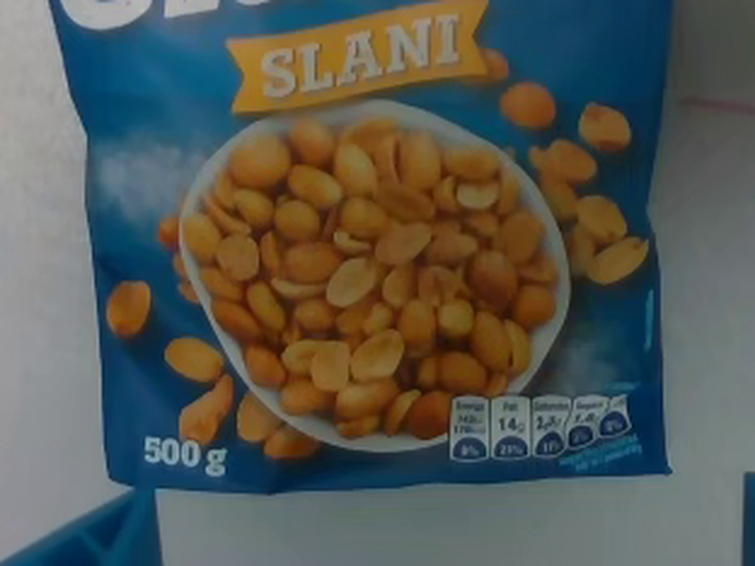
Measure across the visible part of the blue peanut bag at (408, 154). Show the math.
True size ≈ 12.1 cm
Endpoints: (90, 154), (654, 154)
Size in pixels = 654 - 90 = 564 px
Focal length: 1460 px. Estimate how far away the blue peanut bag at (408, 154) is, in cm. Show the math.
Distance from the camera = focal length × true size / size in pixels = 1460 × 12.1 / 564 = 31.3 cm
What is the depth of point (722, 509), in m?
0.39
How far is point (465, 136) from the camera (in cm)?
30.5
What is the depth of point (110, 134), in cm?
31.4
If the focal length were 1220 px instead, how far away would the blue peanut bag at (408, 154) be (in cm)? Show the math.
Distance from the camera = focal length × true size / size in pixels = 1220 × 12.1 / 564 = 26.2 cm
